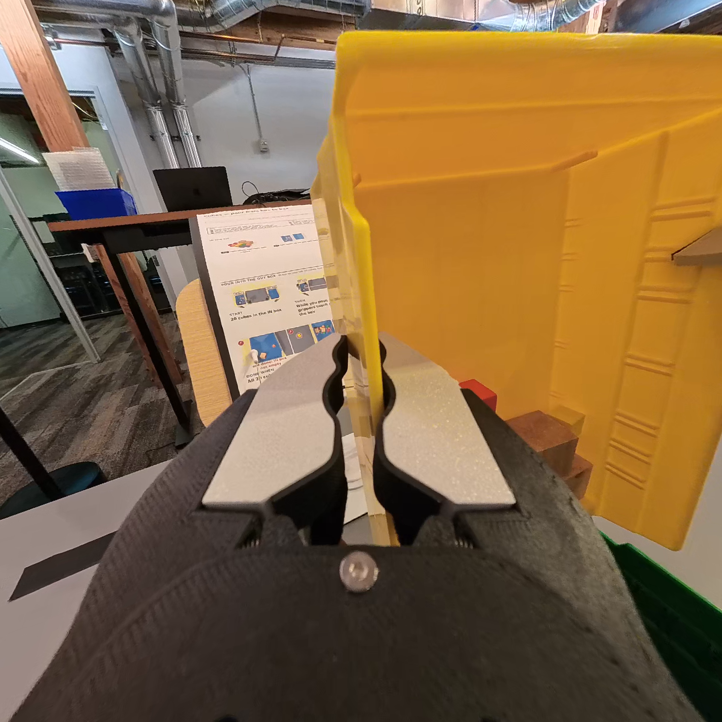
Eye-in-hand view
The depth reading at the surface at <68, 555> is 41.7 centimetres.
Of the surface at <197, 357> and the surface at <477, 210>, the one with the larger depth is the surface at <197, 357>.
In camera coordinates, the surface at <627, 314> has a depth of 19.7 centimetres.
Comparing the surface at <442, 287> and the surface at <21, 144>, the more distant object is the surface at <21, 144>.
